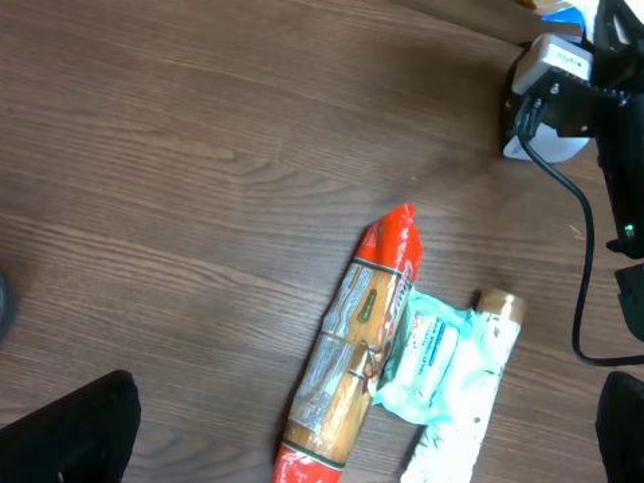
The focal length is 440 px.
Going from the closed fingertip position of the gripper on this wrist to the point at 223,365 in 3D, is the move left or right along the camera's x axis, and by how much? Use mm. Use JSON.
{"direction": "left", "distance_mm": 102}

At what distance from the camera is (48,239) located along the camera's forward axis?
0.442 m

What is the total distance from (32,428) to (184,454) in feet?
1.267

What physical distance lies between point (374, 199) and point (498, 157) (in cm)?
16.6

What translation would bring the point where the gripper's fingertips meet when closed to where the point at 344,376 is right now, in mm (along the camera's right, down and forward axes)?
(13, 86, 294)

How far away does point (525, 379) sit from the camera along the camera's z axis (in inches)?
17.95

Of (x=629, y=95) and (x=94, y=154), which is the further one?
(x=94, y=154)

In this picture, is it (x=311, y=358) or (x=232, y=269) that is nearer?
(x=311, y=358)

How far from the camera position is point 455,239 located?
0.483 metres

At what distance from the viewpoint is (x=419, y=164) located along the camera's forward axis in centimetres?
49.9

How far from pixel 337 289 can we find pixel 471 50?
353mm

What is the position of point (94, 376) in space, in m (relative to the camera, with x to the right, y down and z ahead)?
(-0.208, 0.124, 0.419)

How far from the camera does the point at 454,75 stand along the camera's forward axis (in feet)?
1.739

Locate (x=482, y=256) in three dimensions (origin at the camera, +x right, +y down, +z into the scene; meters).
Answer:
(0.183, 0.018, 0.482)

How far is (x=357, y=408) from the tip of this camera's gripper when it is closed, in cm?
32.0

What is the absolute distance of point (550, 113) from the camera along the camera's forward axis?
1.072ft

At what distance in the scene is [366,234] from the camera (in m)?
0.446

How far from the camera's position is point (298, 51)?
0.515 m

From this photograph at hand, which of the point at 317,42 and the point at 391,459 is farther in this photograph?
the point at 317,42

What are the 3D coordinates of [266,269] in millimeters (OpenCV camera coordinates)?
(-56, 28, 455)

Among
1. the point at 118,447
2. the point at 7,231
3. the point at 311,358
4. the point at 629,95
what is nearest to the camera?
the point at 118,447

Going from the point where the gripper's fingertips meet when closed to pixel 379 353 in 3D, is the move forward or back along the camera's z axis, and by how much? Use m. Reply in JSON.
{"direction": "forward", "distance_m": 0.304}

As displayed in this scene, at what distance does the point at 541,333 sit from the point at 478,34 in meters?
0.384

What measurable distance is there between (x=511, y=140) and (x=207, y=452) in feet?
1.498

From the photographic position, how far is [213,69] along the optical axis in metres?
0.499

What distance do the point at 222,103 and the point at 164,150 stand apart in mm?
81

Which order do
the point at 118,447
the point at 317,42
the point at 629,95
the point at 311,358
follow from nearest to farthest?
the point at 118,447
the point at 629,95
the point at 311,358
the point at 317,42
